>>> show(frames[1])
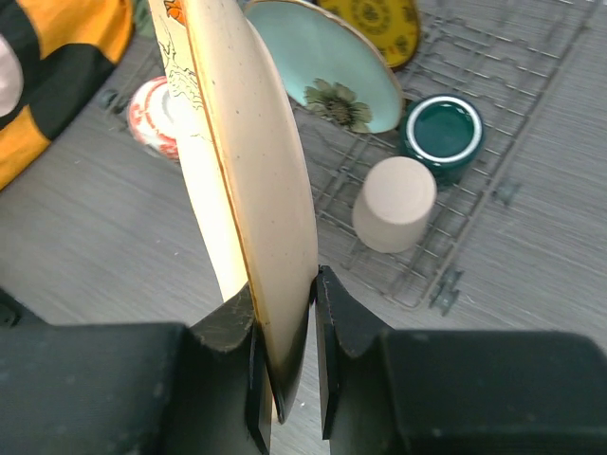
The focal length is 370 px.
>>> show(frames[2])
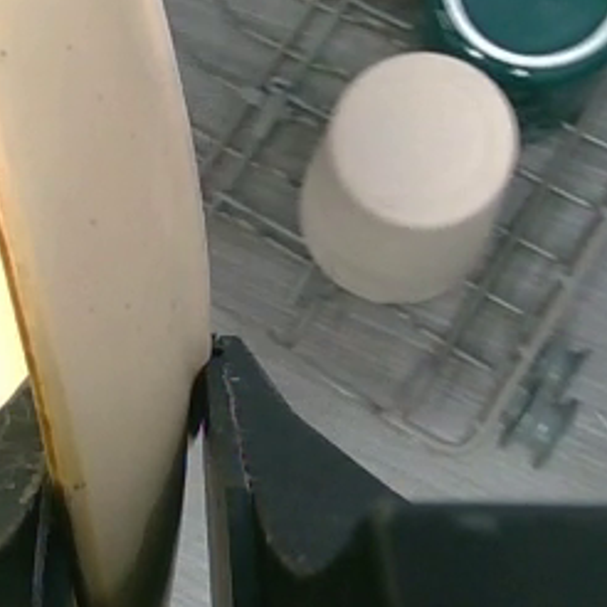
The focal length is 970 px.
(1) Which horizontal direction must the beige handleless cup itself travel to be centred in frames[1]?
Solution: left
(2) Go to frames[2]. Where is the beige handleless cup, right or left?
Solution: right
